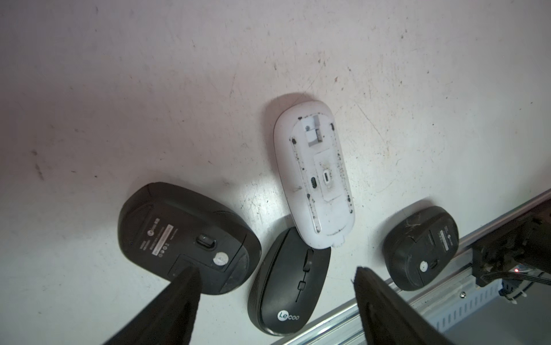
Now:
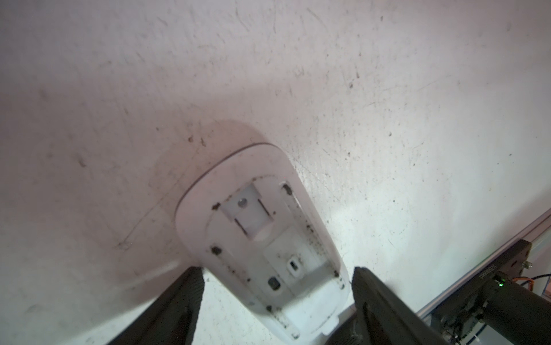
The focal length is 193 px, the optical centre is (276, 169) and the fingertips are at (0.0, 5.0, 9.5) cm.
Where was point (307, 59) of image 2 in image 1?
[377, 20]
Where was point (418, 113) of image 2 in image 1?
[447, 58]
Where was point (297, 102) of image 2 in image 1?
[372, 44]
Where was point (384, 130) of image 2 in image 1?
[423, 68]
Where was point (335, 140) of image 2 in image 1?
[392, 71]
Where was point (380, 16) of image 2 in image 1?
out of view
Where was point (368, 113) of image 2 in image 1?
[412, 55]
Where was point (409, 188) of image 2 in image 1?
[444, 116]
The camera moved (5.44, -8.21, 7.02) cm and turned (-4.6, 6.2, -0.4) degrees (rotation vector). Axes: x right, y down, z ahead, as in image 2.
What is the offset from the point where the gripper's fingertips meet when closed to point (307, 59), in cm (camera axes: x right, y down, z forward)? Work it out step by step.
Same point in image 1: (377, 20)
Lens distortion: small, but non-square pixels can throw off triangulation
Estimated depth ≈ 9.0 cm
Right of the camera ≈ 1.4 cm
Down from the camera ≈ -4.8 cm
Offset = (right, down, depth) − fingertips = (1.4, -4.8, 9.0) − (0.0, 5.0, 9.5) = (1.4, -9.8, -0.5) cm
Between the fingers? no
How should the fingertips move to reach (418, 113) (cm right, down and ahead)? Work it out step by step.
Same point in image 1: (447, 58)
Lens distortion: small, but non-square pixels can throw off triangulation
Estimated depth ≈ 12.8 cm
Right of the camera ≈ 9.5 cm
Down from the camera ≈ -3.5 cm
Offset = (right, down, depth) − fingertips = (9.5, -3.5, 12.8) − (0.0, 5.0, 9.5) = (9.5, -8.5, 3.3) cm
Between the fingers? no
